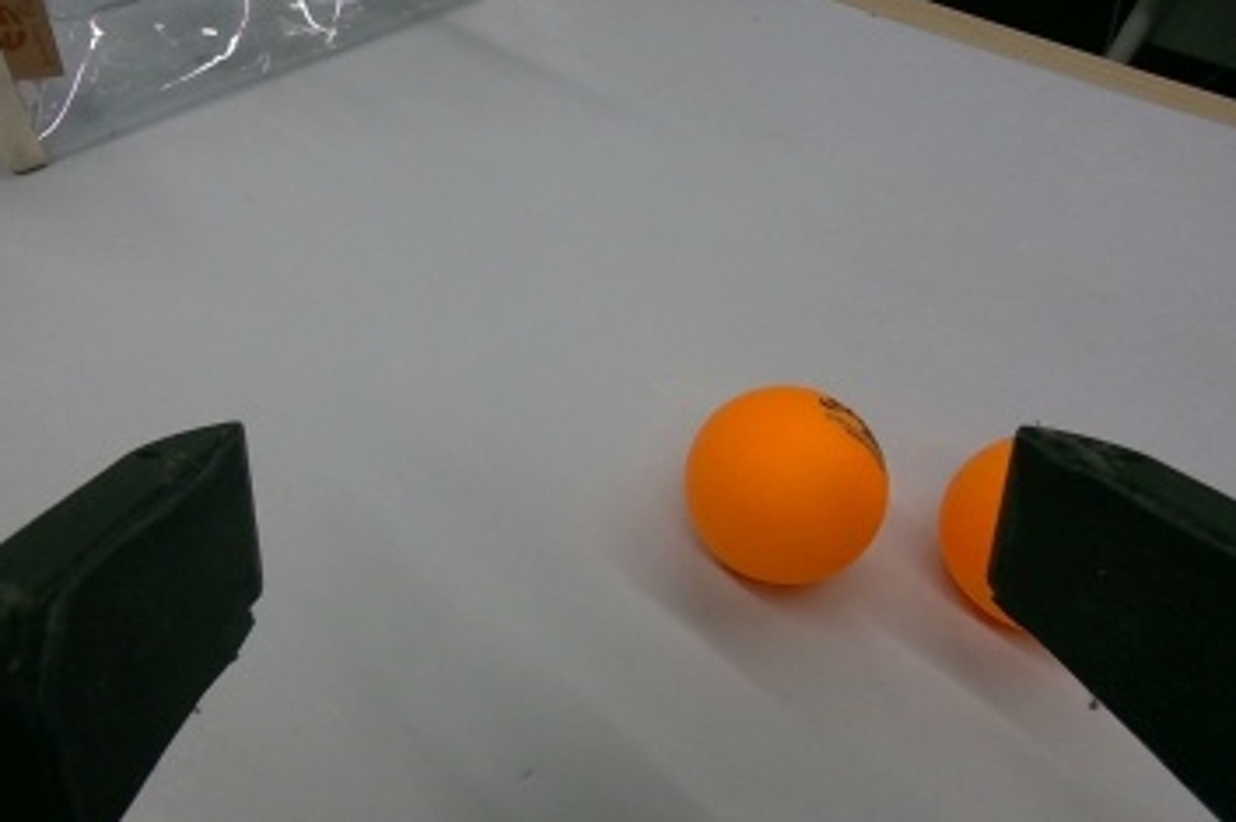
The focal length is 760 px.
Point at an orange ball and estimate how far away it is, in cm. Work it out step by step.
Location: (975, 491)
Opposite edges: (974, 457), (979, 607)
Span in pixels = sqrt((979 - 974)^2 + (607 - 457)^2) = 150 px
Real span: about 3.1 cm
Distance from the camera = focal length * real span / span in pixels = 760 * 3.1 / 150 = 15.7 cm
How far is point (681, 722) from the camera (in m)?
0.144
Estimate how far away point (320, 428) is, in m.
0.187
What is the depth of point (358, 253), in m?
0.233
